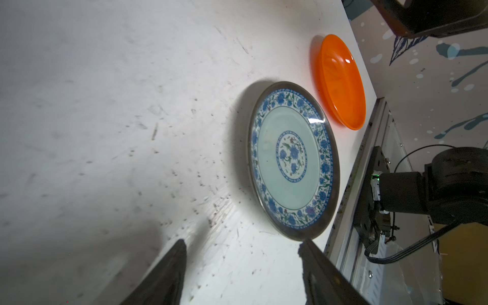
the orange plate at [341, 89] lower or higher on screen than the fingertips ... higher
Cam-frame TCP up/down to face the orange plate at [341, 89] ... up
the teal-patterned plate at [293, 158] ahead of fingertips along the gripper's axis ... 11 cm
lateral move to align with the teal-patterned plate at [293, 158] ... 6 cm right
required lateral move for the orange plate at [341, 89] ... right
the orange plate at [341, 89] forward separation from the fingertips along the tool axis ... 25 cm
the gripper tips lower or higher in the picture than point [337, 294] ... higher
